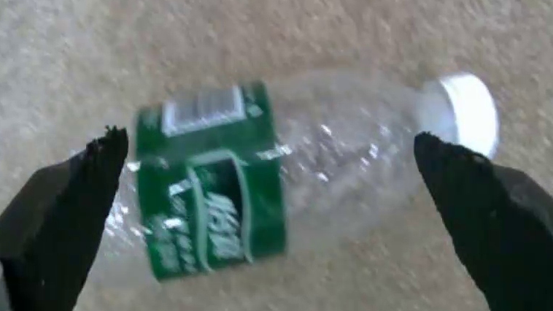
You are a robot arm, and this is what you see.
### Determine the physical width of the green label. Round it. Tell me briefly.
The green label: about 5 cm.

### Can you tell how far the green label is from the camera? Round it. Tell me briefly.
Around 13 cm.

